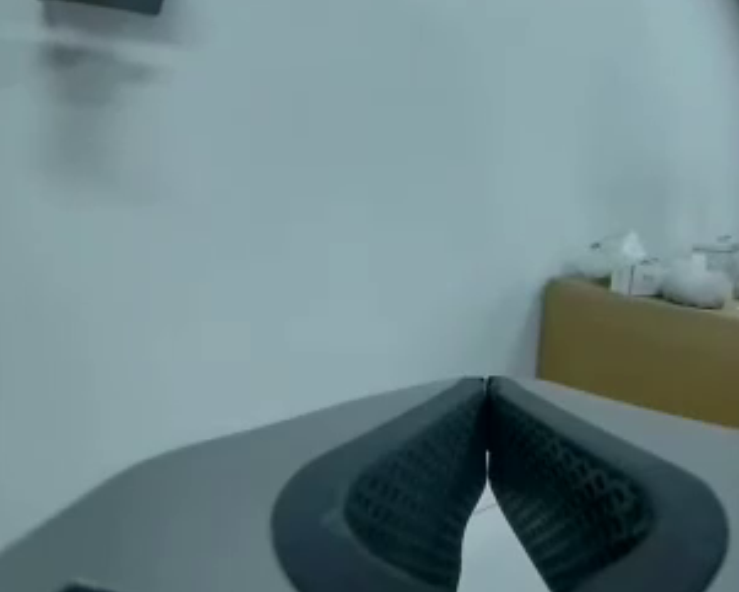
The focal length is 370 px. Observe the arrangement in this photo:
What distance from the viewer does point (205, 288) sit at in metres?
0.521

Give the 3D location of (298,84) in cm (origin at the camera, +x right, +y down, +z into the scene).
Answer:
(-11.7, -29.4, 49.2)

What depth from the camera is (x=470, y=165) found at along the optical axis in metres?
0.626

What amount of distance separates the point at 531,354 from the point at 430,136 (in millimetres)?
528

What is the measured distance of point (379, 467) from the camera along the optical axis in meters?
0.081

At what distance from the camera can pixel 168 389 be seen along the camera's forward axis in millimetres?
530

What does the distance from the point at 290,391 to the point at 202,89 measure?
0.444 m

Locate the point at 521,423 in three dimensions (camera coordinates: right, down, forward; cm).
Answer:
(3.7, 3.5, 9.3)

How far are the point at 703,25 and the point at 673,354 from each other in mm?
1749

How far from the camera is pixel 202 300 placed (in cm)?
52.3

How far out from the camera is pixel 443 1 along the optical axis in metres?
0.526

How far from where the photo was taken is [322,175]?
540mm

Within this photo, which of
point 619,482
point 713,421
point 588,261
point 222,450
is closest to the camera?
point 619,482

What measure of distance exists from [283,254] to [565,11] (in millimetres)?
837

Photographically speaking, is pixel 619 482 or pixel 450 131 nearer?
pixel 619 482

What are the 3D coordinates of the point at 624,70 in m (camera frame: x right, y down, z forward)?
(0.701, -0.624, 0.745)

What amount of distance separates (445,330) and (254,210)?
15.13 inches

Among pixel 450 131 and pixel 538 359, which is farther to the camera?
pixel 538 359

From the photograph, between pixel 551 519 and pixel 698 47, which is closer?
pixel 551 519

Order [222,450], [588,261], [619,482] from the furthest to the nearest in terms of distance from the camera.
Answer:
[588,261] → [222,450] → [619,482]

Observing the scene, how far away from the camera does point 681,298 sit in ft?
1.709

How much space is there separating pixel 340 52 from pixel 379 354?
486 millimetres

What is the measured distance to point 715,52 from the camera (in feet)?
3.380
